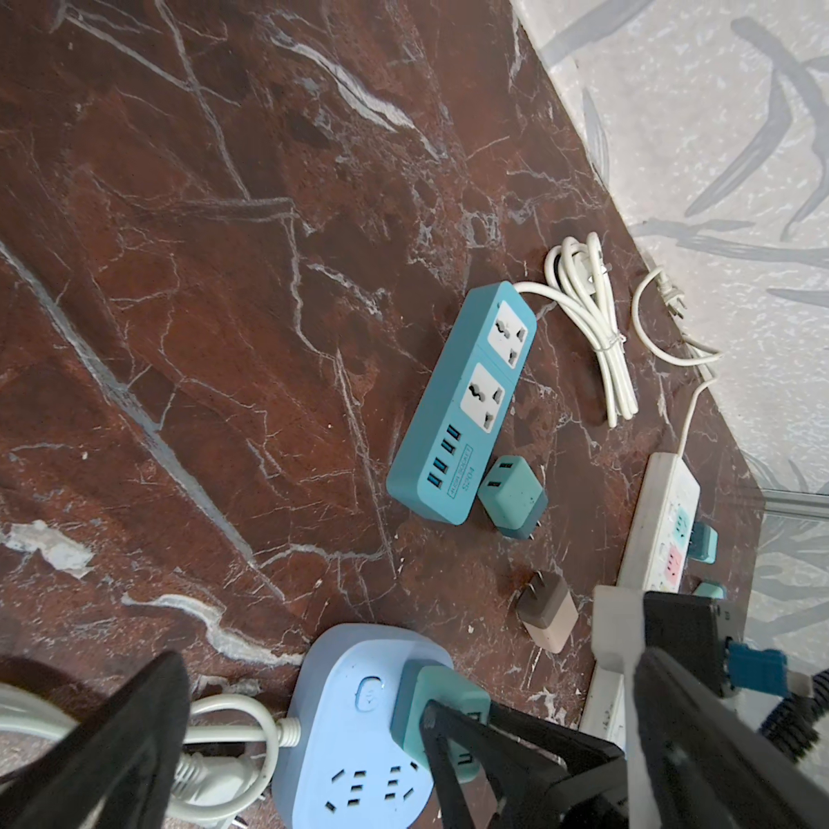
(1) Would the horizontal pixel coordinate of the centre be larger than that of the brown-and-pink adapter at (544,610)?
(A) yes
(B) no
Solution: (B) no
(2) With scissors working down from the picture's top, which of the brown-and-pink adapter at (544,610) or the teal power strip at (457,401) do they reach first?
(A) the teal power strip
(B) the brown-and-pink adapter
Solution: (A) the teal power strip
